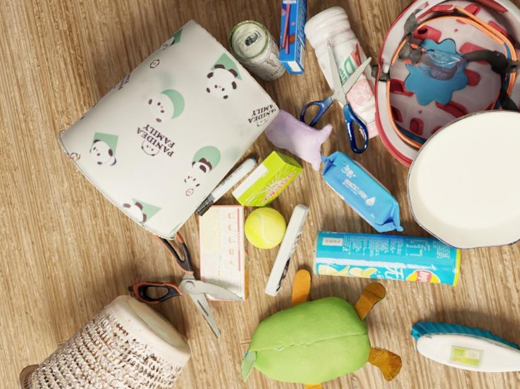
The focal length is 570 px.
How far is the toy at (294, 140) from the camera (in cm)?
89.0
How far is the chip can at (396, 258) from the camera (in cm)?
86.2
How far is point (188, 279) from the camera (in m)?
0.93
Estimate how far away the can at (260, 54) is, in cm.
84.5
